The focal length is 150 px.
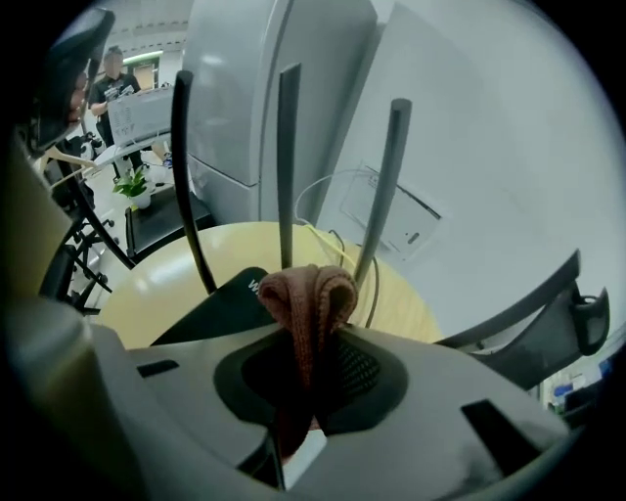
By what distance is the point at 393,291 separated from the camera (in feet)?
0.852

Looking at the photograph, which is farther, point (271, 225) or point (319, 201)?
point (319, 201)

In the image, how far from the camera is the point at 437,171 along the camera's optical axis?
0.311 meters

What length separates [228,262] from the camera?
0.214 metres

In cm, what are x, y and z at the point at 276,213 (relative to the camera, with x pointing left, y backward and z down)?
(16.8, -63.1, -14.7)

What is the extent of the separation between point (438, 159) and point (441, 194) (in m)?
0.100

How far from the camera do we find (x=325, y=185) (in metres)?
0.811

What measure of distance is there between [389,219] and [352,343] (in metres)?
0.477

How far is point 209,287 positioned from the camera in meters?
0.132

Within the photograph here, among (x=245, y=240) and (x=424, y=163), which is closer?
(x=245, y=240)

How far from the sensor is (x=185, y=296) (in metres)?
0.161

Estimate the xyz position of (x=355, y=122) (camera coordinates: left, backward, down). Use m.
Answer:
(-0.136, -0.391, -0.411)

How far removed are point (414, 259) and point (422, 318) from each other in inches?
11.84

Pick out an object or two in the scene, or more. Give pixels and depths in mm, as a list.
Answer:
- reddish-brown cloth [308, 295]: 83 mm

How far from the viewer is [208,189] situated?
1.749 feet

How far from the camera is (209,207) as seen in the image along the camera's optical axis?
62.0 cm

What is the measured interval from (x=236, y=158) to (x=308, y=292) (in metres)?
0.453

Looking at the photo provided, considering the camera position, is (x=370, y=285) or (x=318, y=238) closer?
(x=370, y=285)
